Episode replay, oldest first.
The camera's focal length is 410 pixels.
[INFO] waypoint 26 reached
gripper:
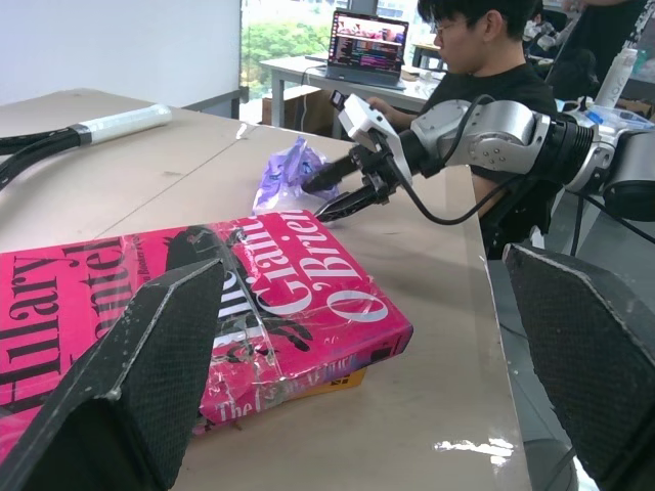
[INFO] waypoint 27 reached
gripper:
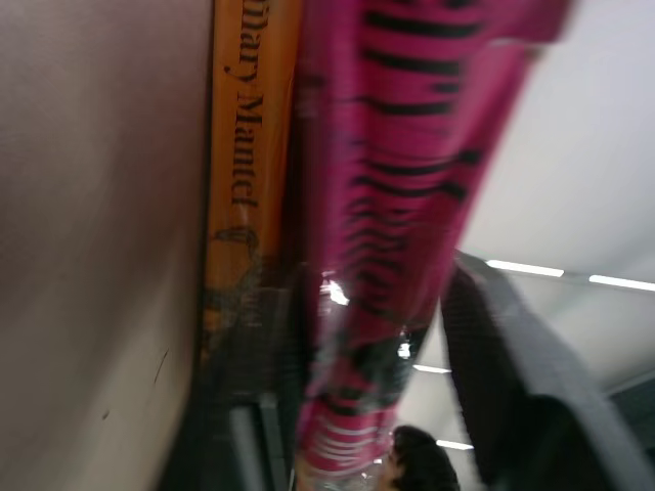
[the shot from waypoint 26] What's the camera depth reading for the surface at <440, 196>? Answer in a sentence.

The surface at <440, 196> has a depth from the camera of 545 mm.

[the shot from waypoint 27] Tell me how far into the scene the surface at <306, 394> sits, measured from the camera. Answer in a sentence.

From the lens, the surface at <306, 394> is about 84 mm away.

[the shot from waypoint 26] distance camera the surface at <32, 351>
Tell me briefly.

The depth of the surface at <32, 351> is 196 mm.

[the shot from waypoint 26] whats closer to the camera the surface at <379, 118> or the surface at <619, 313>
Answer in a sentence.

Looking at the surface at <379, 118> and the surface at <619, 313>, the camera sits closer to the surface at <619, 313>.

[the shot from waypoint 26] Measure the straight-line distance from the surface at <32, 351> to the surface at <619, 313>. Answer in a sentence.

Between the surface at <32, 351> and the surface at <619, 313>, the distance is 236 mm.

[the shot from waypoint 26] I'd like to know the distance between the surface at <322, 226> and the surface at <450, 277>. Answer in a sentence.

A string stretched from the surface at <322, 226> to the surface at <450, 277> would measure 146 mm.

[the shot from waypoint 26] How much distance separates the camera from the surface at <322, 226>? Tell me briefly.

The surface at <322, 226> sits 323 mm from the camera.

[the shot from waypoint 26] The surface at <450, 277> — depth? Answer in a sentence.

The photo places the surface at <450, 277> at a depth of 388 mm.

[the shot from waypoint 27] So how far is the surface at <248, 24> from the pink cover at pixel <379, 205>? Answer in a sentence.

The pink cover at pixel <379, 205> lies at a distance from the surface at <248, 24> of about 48 mm.

